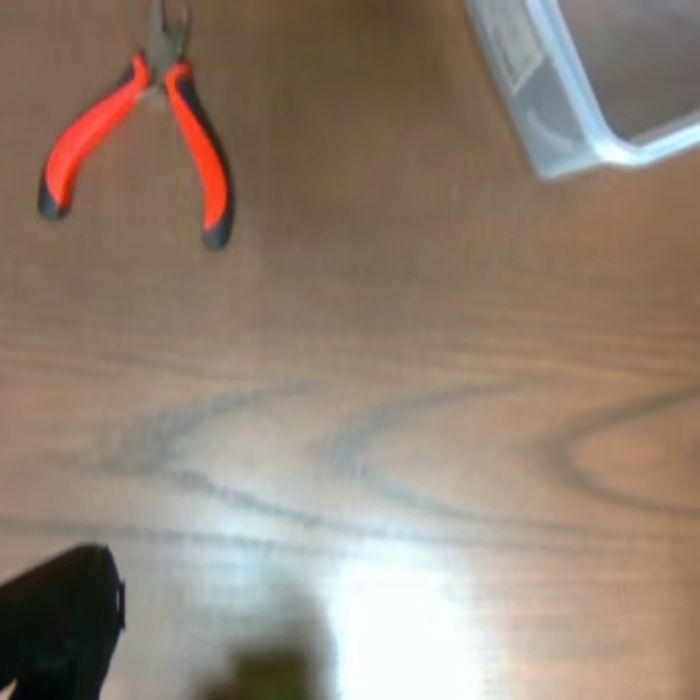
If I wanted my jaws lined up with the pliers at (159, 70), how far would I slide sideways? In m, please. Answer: 0.123 metres to the left
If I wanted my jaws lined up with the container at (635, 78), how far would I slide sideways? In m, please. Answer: 0.104 metres to the right
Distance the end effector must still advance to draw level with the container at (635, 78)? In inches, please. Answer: 11.5 inches
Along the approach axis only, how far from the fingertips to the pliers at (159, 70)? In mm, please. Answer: 243 millimetres
